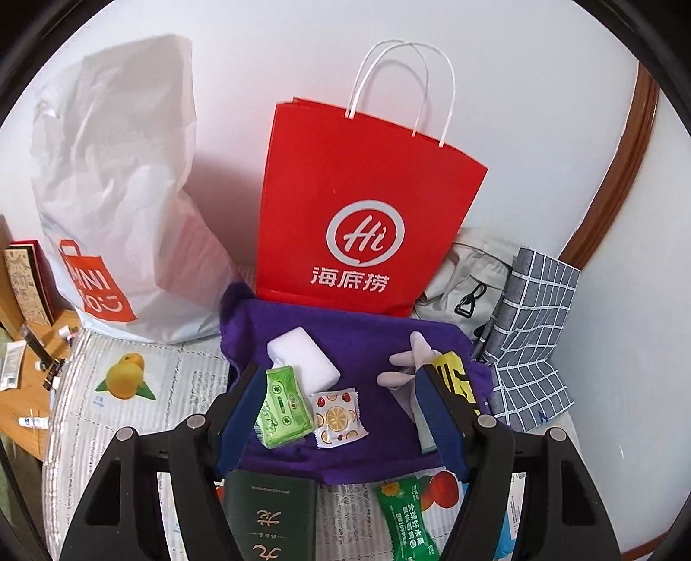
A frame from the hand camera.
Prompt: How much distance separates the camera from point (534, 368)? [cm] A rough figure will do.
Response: 43 cm.

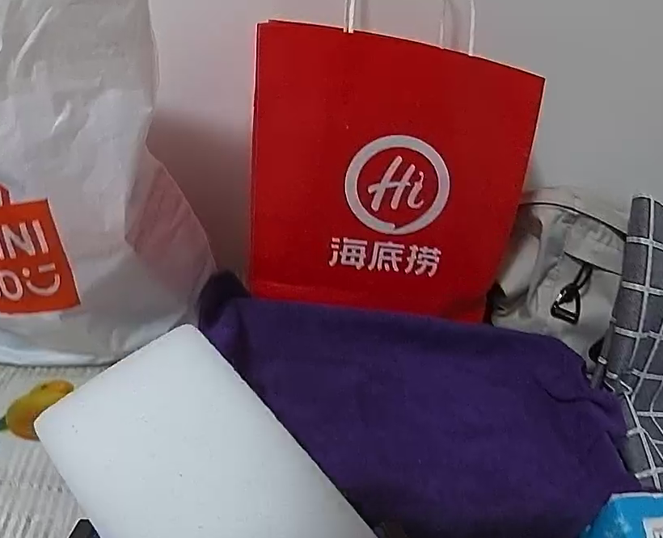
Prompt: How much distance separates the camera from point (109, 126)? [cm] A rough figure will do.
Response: 28 cm.

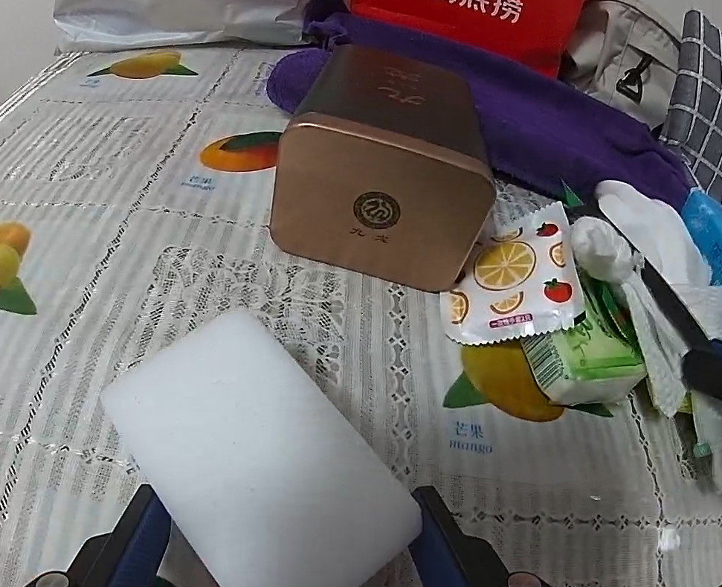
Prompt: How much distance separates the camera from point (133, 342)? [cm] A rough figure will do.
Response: 15 cm.

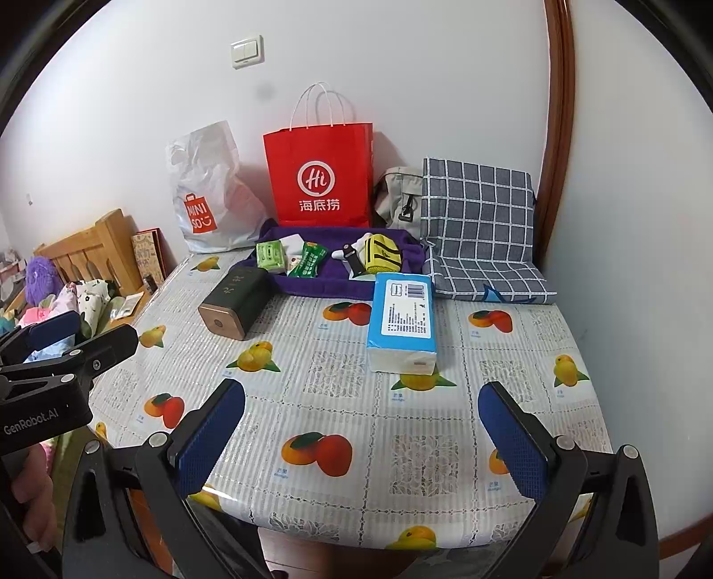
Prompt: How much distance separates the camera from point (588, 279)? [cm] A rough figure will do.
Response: 49 cm.

